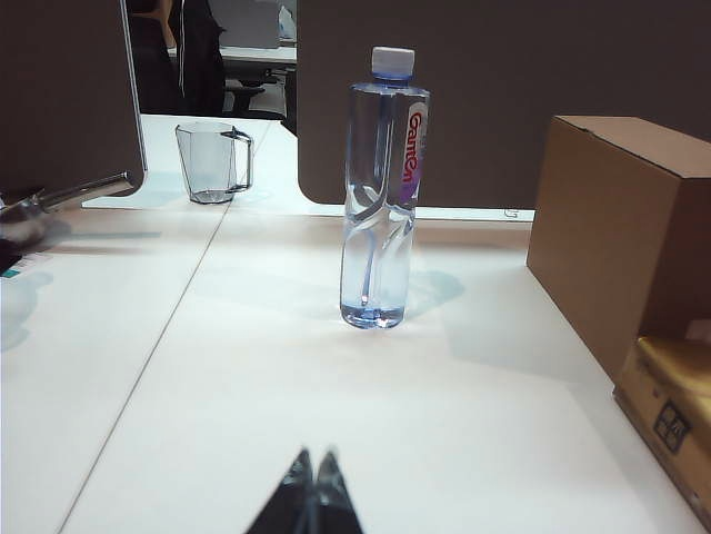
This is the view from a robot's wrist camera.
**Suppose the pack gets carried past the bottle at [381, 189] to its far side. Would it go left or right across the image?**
Left

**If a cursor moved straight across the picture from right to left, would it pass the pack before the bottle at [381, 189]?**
Yes

